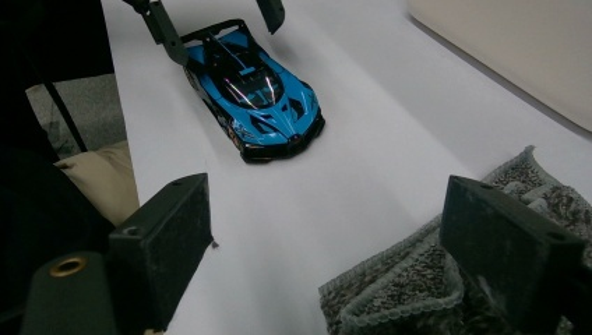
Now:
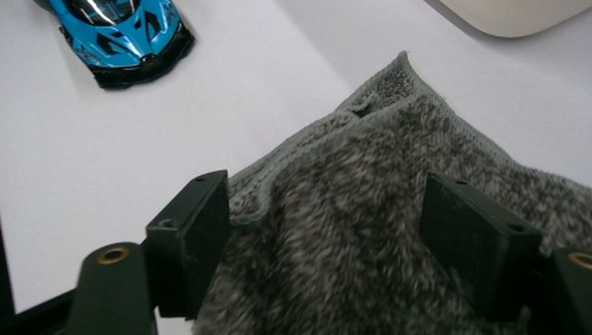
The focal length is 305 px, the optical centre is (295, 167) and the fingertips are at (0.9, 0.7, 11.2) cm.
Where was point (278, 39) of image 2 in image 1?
[398, 127]
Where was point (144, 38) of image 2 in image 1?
[290, 120]
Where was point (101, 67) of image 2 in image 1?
[254, 144]
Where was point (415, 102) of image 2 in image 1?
[550, 193]
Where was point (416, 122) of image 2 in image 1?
[556, 211]
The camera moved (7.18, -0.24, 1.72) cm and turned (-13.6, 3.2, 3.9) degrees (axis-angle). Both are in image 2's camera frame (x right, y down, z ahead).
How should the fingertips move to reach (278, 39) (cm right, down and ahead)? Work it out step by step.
Same point in image 1: (398, 127)
Lens distortion: small
Without the rotation = (398, 127) rotated by (13.6, -3.2, -3.9) degrees = (380, 44)
Parallax in x = 380 - 278 = 102 px
Pixels from centre = 380 - 295 = 85 px
Depth = (focal length · move right - pixels from centre · move ahead) / parallax = (305 · 7.18 - 85 · 1.72) / 102 = (2189.9 - 146.2) / 102 = 2043.7 / 102 = 20.0 cm
Right of the camera = (x - centre x) · depth / focal length = (278 - 295) · 20.0 / 305 = -1.1 cm
Down from the camera = (y - centre y) · depth / focal length = (39 - 167) · 20.0 / 305 = -8.4 cm
From the fingertips = (right, down, depth) - fingertips = (-1.1, -8.4, 20.0) - (0.9, 0.7, 11.2) = (-2.0, -9.1, 8.8) cm
Between the fingers? no
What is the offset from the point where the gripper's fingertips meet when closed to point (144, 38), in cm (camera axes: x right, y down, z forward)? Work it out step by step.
Same point in image 1: (290, 120)
Lens distortion: small
Without the rotation = (290, 120) rotated by (13.6, -3.2, -3.9) degrees = (266, 42)
Parallax in x = 266 - 144 = 122 px
Pixels from centre = 266 - 295 = -29 px
Depth = (focal length · move right - pixels from centre · move ahead) / parallax = (305 · 7.18 - (-29) · 1.72) / 122 = (2189.9 - (-49.88)) / 122 = 2239.78 / 122 = 18.4 cm
Right of the camera = (x - centre x) · depth / focal length = (144 - 295) · 18.4 / 305 = -9.1 cm
Down from the camera = (y - centre y) · depth / focal length = (38 - 167) · 18.4 / 305 = -7.8 cm
From the fingertips = (right, down, depth) - fingertips = (-9.1, -7.8, 18.4) - (0.9, 0.7, 11.2) = (-10.0, -8.5, 7.2) cm
Between the fingers? no
